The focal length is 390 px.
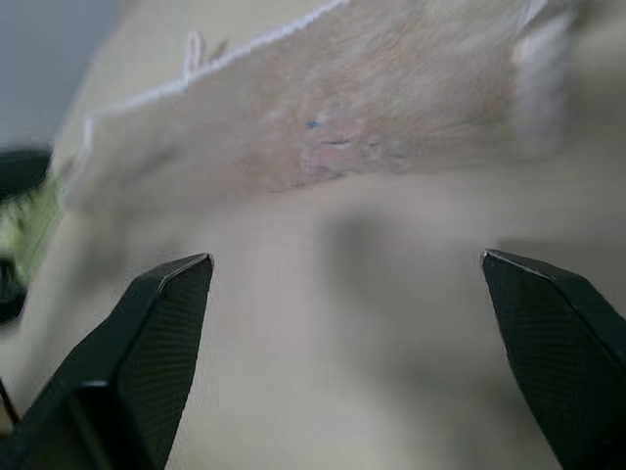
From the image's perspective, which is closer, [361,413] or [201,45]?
[361,413]

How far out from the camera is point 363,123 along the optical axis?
0.489ft

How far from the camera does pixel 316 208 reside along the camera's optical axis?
158 millimetres

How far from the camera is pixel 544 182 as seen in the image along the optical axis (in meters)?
0.101

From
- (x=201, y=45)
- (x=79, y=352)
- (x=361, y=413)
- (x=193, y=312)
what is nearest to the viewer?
(x=79, y=352)

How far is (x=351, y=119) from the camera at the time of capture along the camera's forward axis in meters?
0.154

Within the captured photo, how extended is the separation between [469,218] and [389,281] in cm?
3.1

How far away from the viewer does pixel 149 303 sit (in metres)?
0.067

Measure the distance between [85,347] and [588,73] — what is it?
13.2 centimetres

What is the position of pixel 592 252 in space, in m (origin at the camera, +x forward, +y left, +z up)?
(0.090, -0.067, -0.004)

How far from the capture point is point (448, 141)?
0.399 ft

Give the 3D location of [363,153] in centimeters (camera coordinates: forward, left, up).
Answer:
(14.6, -2.1, 3.1)

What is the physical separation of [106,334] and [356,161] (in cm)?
11.0

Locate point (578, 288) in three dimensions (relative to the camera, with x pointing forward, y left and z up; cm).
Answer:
(7.0, -4.9, -1.0)

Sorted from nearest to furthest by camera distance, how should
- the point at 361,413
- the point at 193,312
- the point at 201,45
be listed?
the point at 193,312 < the point at 361,413 < the point at 201,45

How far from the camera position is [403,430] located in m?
0.105

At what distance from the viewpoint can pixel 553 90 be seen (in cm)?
10.5

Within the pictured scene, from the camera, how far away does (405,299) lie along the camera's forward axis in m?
0.118

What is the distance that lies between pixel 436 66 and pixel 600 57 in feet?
0.147

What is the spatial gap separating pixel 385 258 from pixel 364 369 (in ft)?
0.119

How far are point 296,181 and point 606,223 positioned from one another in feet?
0.366

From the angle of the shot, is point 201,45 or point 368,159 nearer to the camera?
point 368,159
